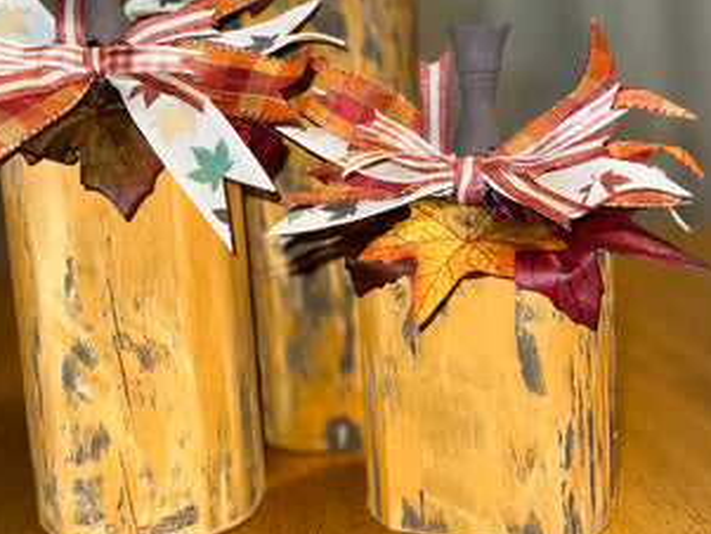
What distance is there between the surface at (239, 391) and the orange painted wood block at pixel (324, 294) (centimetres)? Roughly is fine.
Looks like 8 cm.

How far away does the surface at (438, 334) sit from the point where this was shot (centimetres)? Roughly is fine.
76 cm or so.

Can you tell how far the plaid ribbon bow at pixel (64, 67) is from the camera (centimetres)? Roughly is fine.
It's 76 cm away.

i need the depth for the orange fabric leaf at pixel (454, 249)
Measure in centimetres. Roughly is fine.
Estimated at 75 cm.

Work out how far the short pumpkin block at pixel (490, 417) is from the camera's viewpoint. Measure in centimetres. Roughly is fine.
Roughly 76 cm.

